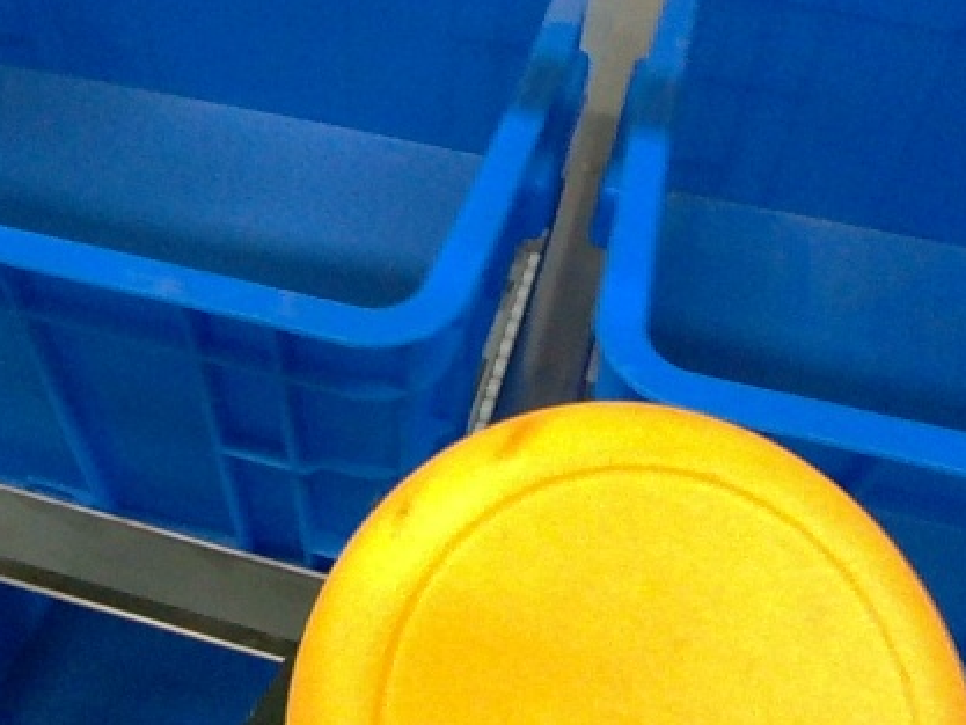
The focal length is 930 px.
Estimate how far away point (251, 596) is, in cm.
38.7
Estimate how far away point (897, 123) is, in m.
0.497
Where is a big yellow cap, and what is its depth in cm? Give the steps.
Position in the image: (615, 649)
Endpoints: (304, 642), (950, 642)
Apparent span = 950 - 304 = 646 px
Physical span: about 5.0 cm
Depth = focal length * physical span / apparent span = 930 * 5.0 / 646 = 7.2 cm
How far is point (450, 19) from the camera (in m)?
0.519
